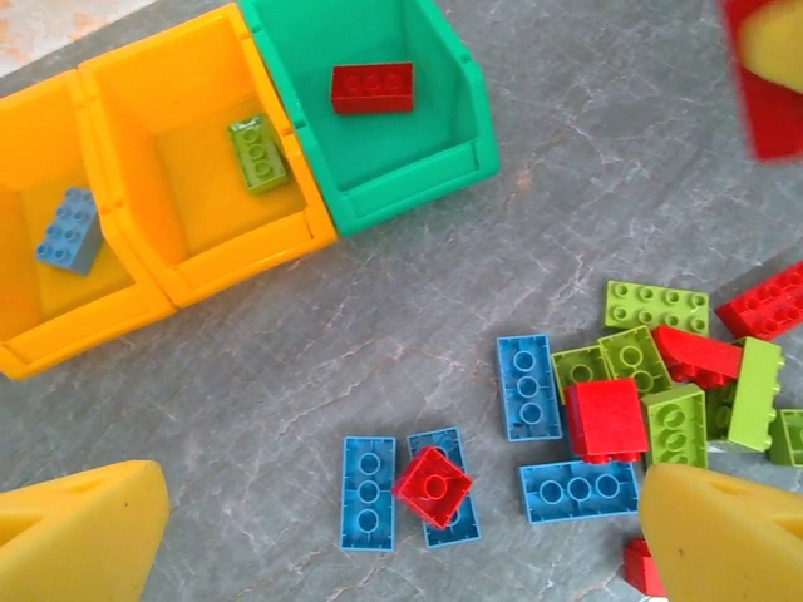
After turning this image a quarter turn counterclockwise, is the blue lego located at (69, 232) above or below the lime lego located at (257, 153)?

below

Passing an item from the spot of the blue lego located at (69, 232) to the spot of the red lego located at (372, 88), which image direction does it move: left or right?

right

Which of the red lego located at (372, 88) or the blue lego located at (69, 232) survives longer if the picture is cropped upward from its bottom?

the red lego

To drag the lime lego located at (257, 153) away from the centre of the photo, which way should it be pulled, right or left?

left

